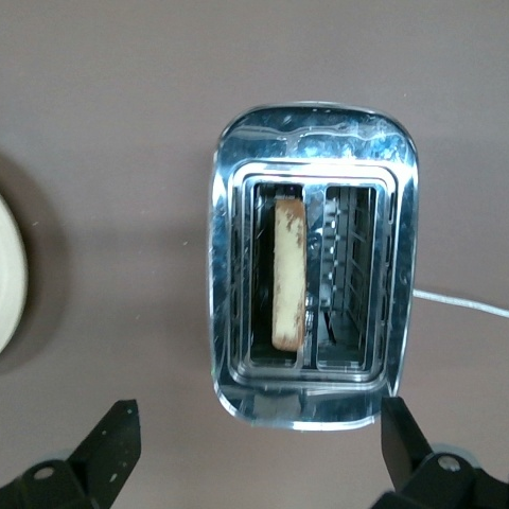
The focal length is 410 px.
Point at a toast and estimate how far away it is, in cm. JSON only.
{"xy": [287, 279], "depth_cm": 26.5}
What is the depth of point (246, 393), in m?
0.318
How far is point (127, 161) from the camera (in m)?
0.465
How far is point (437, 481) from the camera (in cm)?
9.7
